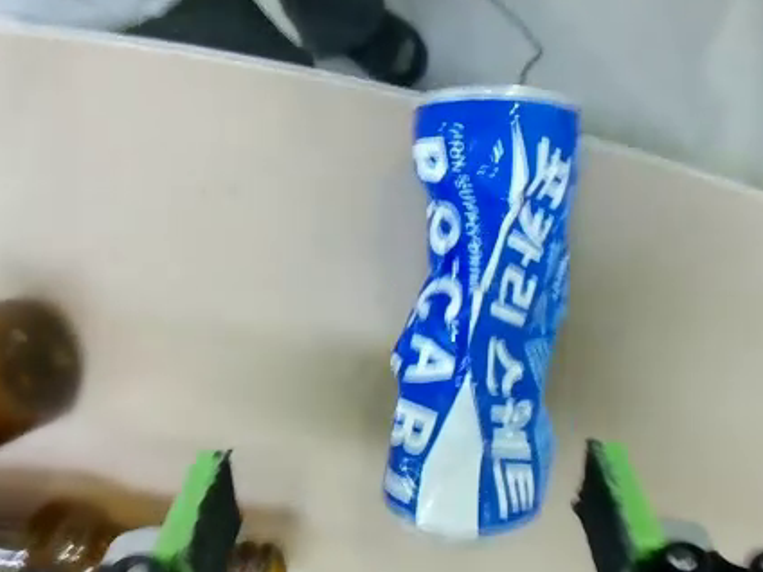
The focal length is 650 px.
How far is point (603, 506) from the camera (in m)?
0.12
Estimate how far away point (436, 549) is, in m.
0.24
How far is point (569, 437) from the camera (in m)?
0.23
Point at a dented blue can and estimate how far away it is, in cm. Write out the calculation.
Location: (479, 319)
Endpoints: (459, 536), (502, 89)
Span in the image = √((502 - 459)² + (536 - 89)²) = 449 px
Physical span ≈ 12.9 cm
Distance = focal length · physical span / span in the image = 650 · 12.9 / 449 = 18.7 cm
